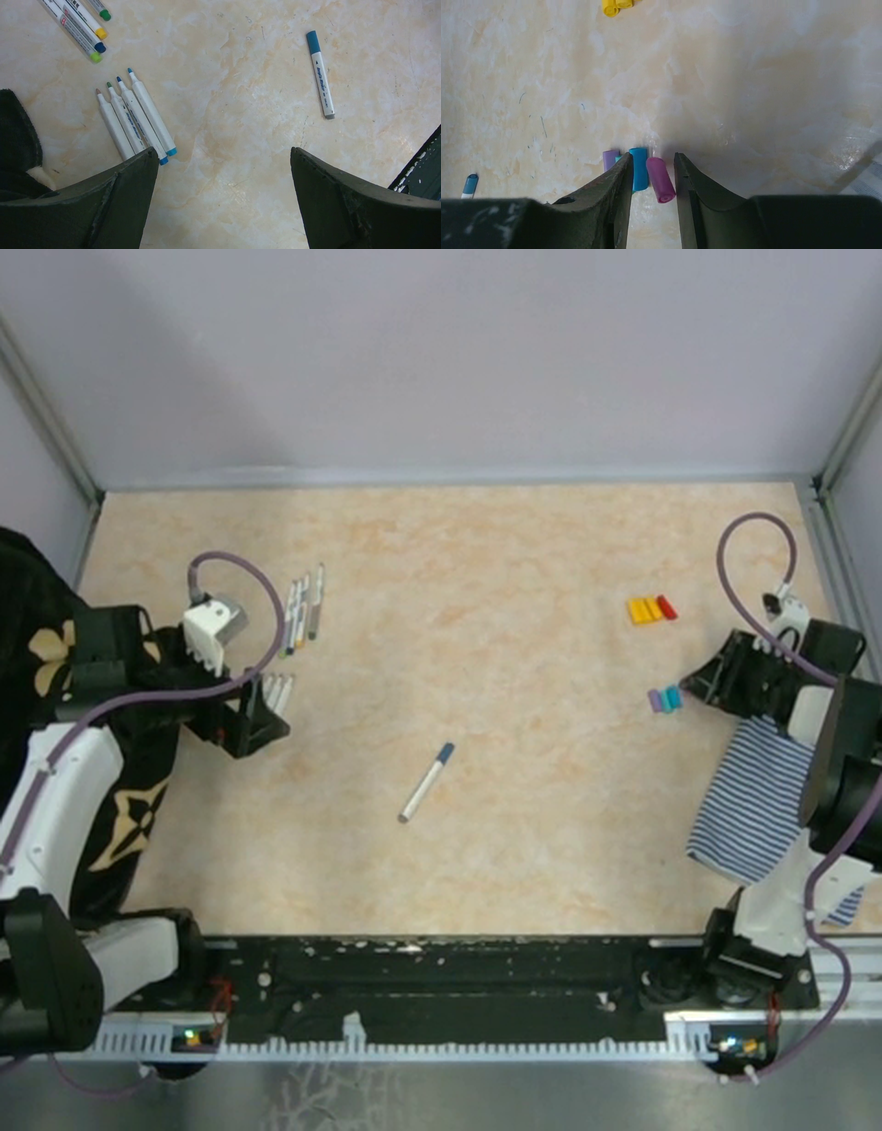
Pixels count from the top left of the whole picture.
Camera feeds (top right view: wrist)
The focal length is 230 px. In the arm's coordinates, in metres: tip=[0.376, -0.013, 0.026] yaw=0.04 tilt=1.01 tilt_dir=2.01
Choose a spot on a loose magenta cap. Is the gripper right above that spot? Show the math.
Loose magenta cap: pixel (660, 179)
Spot straight below the gripper: (656, 156)
Gap right in the picture: about 0.012 m
Gap up in the picture: about -0.011 m
Picture right, in the arm's axes = (cos(yaw), sin(yaw)) = (cos(0.04), sin(0.04)) = (0.999, 0.040)
Picture up, in the arm's axes = (-sin(yaw), cos(yaw)) = (-0.040, 0.999)
Move = gap right * picture right + gap up * picture up = 0.012 * (0.999, 0.040) + (-0.011) * (-0.040, 0.999) = (0.012, -0.011) m
Target = tip + move = (0.376, -0.013) + (0.012, -0.011) = (0.388, -0.024) m
Length of the move = sqrt(0.012^2 + (-0.011)^2) = 0.016 m
Lined up (within 0.02 m)? 0.016 < 0.02, so yes
